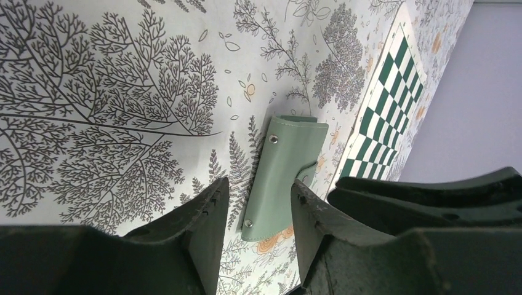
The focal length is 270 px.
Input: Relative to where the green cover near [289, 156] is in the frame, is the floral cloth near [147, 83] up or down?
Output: up
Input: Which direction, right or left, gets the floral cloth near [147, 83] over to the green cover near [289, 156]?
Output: right
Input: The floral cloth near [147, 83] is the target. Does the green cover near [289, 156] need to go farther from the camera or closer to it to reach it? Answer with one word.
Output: closer
